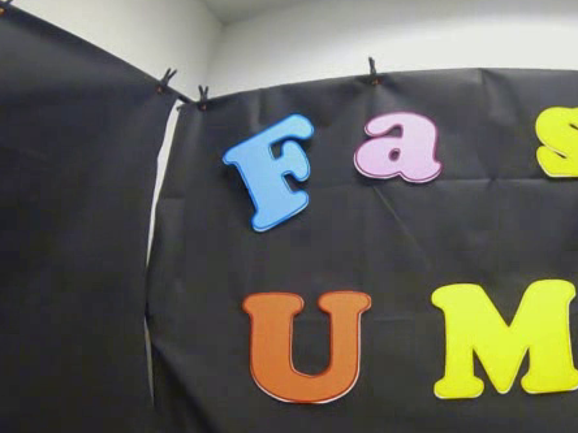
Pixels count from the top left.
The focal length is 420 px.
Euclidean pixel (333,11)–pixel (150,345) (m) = 1.989
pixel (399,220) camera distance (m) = 0.960
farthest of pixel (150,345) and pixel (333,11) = pixel (333,11)
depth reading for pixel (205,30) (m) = 2.151
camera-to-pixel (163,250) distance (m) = 1.093
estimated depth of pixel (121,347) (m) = 0.921
